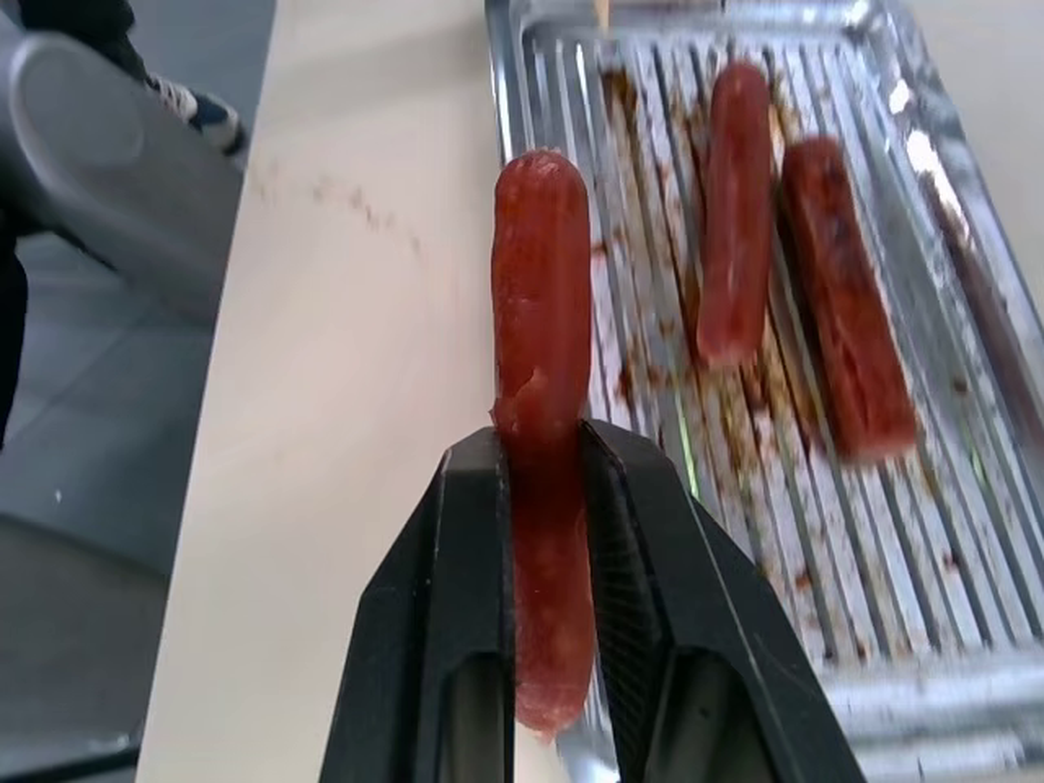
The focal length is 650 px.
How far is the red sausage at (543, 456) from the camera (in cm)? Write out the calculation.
Physical span ≈ 9.2 cm
Endpoints: (539, 150), (547, 736)
Span in pixels = √((547 - 539)² + (736 - 150)²) = 586 px
Depth = focal length · physical span / span in pixels = 650 · 9.2 / 586 = 10.2 cm
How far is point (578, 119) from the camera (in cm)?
20.2
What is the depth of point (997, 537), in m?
0.170
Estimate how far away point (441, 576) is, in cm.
6.2
